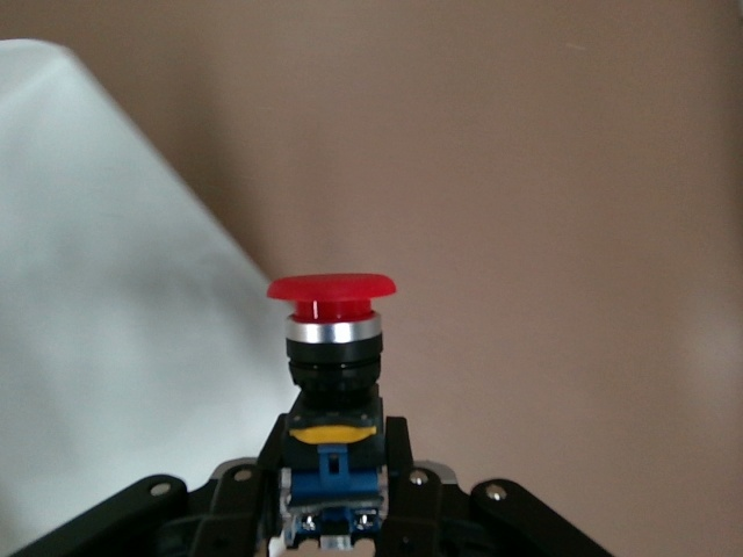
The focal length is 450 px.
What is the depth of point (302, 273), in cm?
40.2
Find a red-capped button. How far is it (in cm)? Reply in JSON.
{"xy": [329, 298], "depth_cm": 13.1}
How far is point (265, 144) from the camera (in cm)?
39.8
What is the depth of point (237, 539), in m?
0.089
